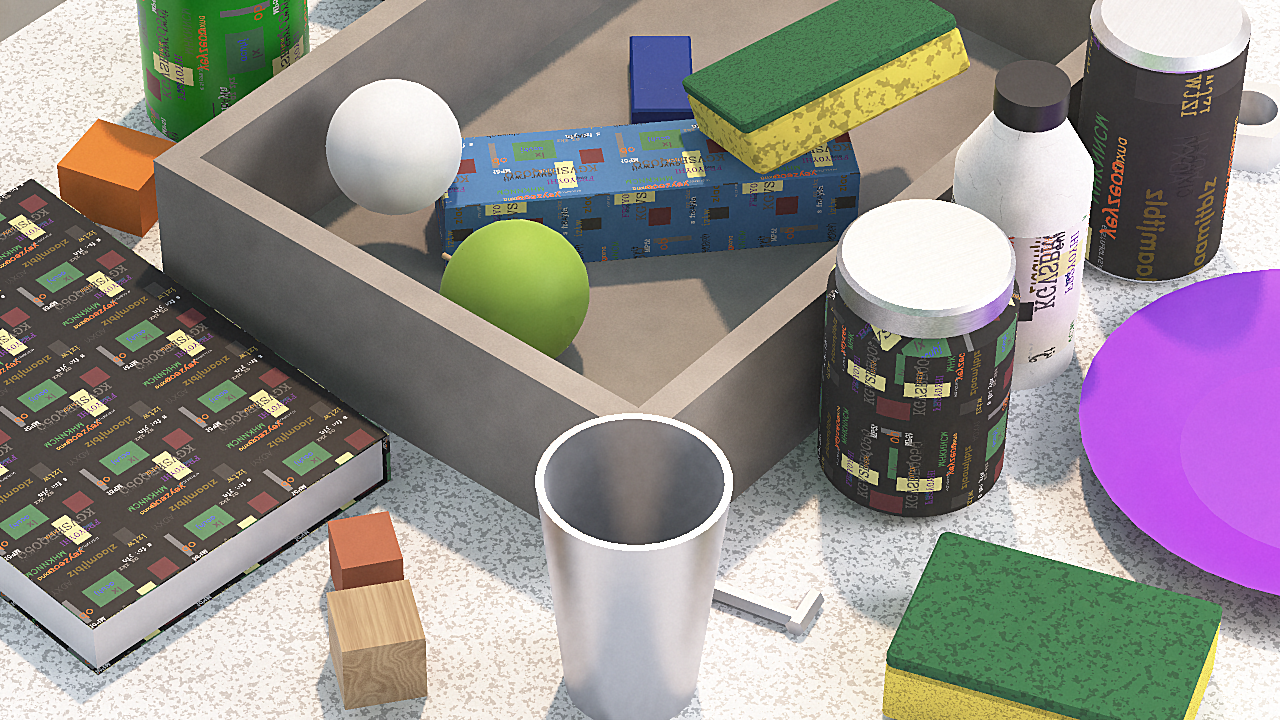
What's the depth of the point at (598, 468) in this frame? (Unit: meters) From the look of it, the point at (598, 468) is 1.50 m from the camera.
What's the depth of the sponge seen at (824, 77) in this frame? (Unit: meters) The estimated depth of the sponge seen at (824, 77) from the camera is 1.66 m.
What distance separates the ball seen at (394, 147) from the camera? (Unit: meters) The photo places the ball seen at (394, 147) at a depth of 1.64 m.
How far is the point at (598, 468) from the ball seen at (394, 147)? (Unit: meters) The distance separating the point at (598, 468) and the ball seen at (394, 147) is roughly 0.21 m.
